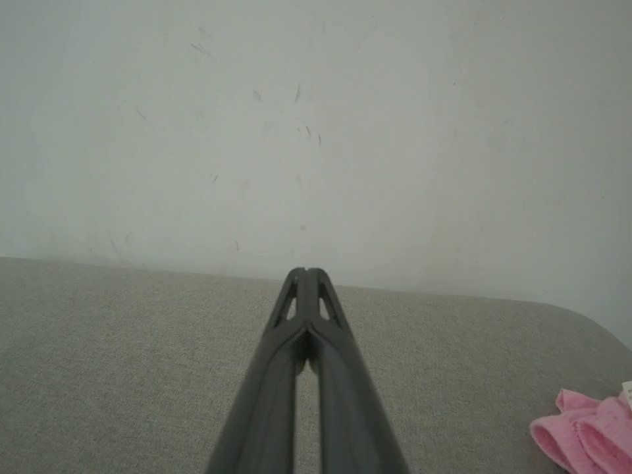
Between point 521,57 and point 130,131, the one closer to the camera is point 521,57.
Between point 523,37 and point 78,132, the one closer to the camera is point 523,37.
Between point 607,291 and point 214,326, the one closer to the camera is point 214,326.
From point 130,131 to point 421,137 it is 471 mm.
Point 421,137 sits 482 mm from the camera.
